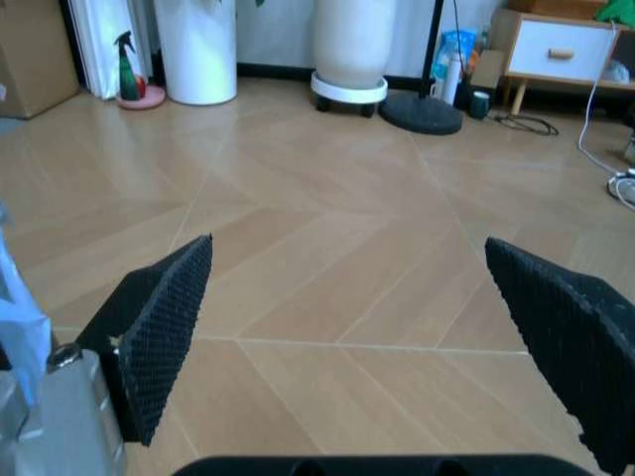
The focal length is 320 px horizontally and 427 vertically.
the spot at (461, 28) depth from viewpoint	6.2 ft.
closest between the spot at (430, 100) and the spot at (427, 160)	The spot at (427, 160).
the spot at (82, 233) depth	2.7 ft.
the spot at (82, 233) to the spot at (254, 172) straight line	1.7 ft.
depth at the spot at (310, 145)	4.3 ft.
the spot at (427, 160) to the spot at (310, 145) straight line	1.6 ft.
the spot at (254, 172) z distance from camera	3.7 ft.
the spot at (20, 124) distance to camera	4.1 ft.
